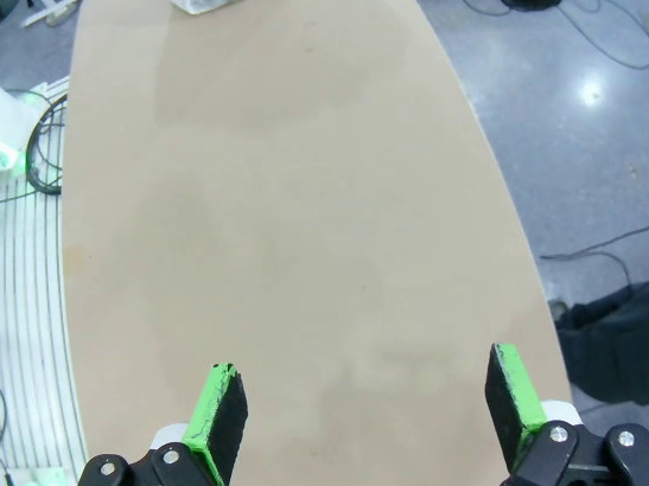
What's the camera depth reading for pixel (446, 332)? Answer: 18.6 inches.
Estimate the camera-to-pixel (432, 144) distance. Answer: 21.9 inches.
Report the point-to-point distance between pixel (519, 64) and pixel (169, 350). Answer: 63.8 inches.
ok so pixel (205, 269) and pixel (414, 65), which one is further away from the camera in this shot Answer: Pixel (414, 65).
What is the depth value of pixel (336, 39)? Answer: 24.8 inches.
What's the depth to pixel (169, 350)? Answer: 18.5 inches.
